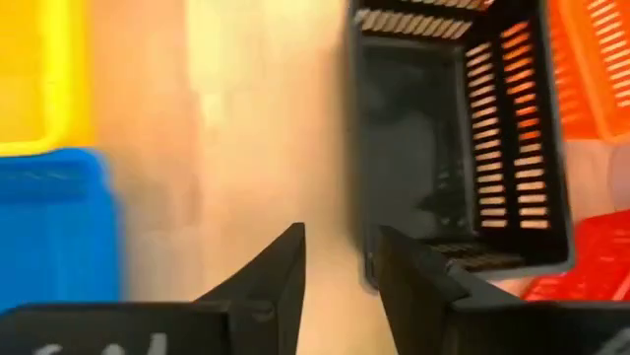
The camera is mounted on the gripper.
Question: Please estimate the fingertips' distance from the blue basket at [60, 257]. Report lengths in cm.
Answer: The blue basket at [60, 257] is located 14.3 centimetres from the end effector's fingertips.

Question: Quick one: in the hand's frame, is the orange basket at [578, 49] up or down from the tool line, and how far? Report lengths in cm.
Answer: In the gripper's own frame, the vertical correction needed to align with the orange basket at [578, 49] is 6.2 centimetres up.

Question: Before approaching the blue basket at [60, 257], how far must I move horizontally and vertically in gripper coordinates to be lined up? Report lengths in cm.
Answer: In gripper coordinates, pointing the fingers straight at the blue basket at [60, 257] calls for a shift of 13.4 centimetres to the left and 3.5 centimetres down.

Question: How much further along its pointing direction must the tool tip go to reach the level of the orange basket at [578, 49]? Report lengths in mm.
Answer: In the pointing direction, the distance still to close between the jaws and the orange basket at [578, 49] is 104 millimetres.

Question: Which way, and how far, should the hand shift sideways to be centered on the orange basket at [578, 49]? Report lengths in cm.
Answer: For the fingers to line up with the orange basket at [578, 49], the hand should shift 14.5 centimetres to the right.

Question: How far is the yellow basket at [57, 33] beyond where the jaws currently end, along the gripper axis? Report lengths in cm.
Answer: In the gripper's forward direction, the gap from the tips to the yellow basket at [57, 33] measures 3.4 centimetres.

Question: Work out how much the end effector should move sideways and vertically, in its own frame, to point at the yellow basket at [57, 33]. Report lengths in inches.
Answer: The sideways and vertical offset from the gripper's axis to the yellow basket at [57, 33] is 4.2 inches to the left and 2.6 inches up.

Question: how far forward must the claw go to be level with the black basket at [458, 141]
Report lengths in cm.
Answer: The approach depth from the fingertips to the black basket at [458, 141] is about 11.5 centimetres.

